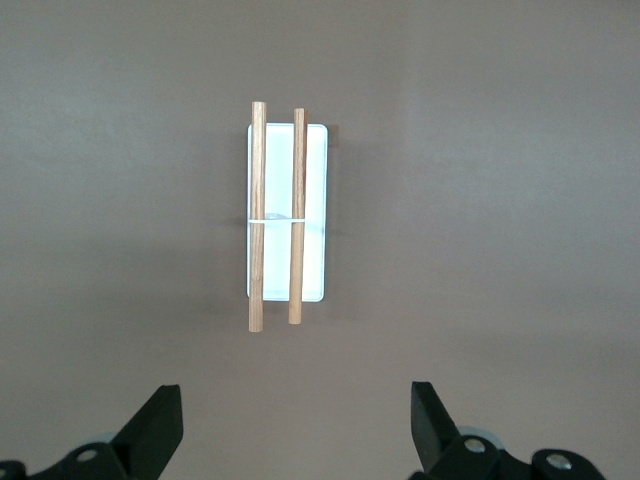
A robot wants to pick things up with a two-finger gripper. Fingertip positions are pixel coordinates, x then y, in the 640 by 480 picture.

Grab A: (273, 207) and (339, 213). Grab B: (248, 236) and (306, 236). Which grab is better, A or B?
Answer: B

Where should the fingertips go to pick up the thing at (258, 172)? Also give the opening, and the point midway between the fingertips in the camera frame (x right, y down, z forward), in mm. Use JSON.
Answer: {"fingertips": [[239, 218], [308, 222]], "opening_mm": 76, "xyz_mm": [-54, -26, 430]}

